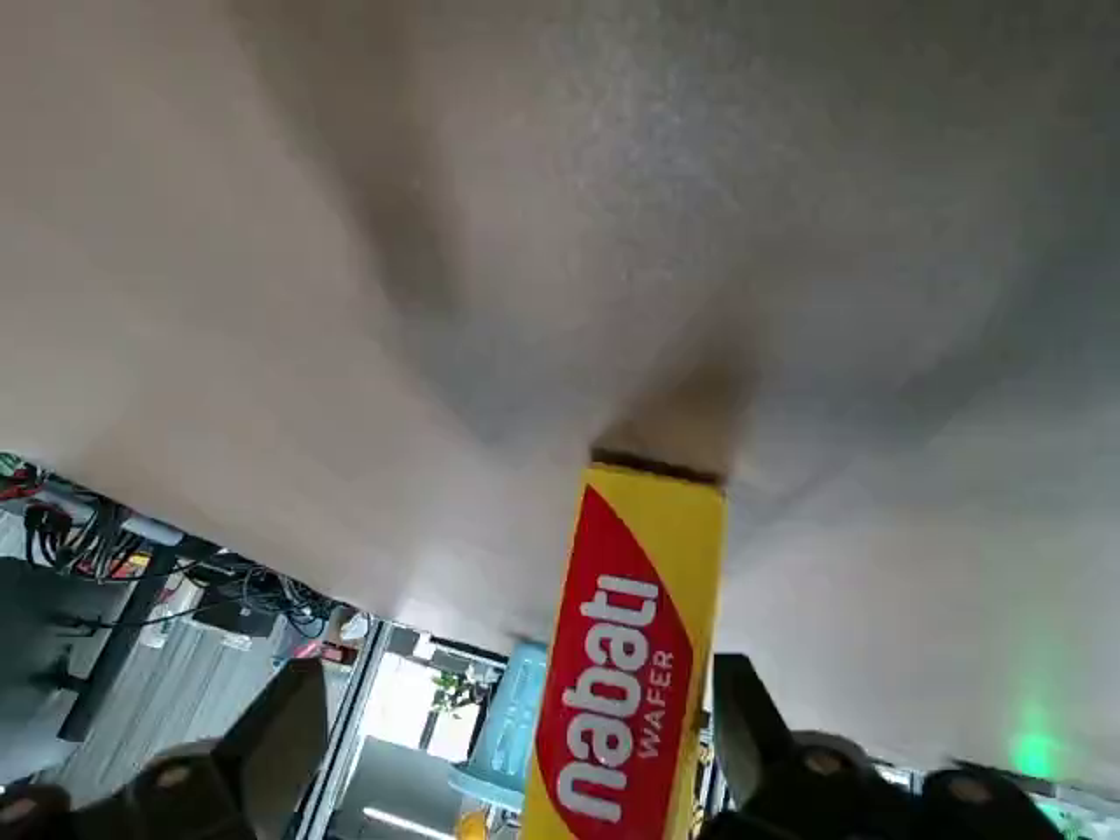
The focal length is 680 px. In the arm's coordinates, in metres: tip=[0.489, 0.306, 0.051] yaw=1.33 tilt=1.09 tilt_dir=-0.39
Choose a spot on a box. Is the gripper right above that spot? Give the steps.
Box: pixel (630, 702)
Going straight down, the gripper lands at: (585, 457)
Error right in the picture: about 0.025 m
Error up in the picture: about 0.012 m (as if seen from straight overhead; perspective puts the point's pixel below the landing spot)
Picture right, in the arm's axes = (cos(yaw), sin(yaw)) = (cos(1.33), sin(1.33)) = (0.238, 0.971)
Picture up, in the arm's axes = (-sin(yaw), cos(yaw)) = (-0.971, 0.238)
Move = error right * picture right + error up * picture up = 0.025 * (0.238, 0.971) + 0.012 * (-0.971, 0.238) = (-0.006, 0.027) m
Goal = tip + move = (0.489, 0.306) + (-0.006, 0.027) = (0.483, 0.333) m
Length of the move = sqrt((-0.006)^2 + 0.027^2) = 0.028 m
Lined up (within 0.02 m)? 0.028 >= 0.02, so no
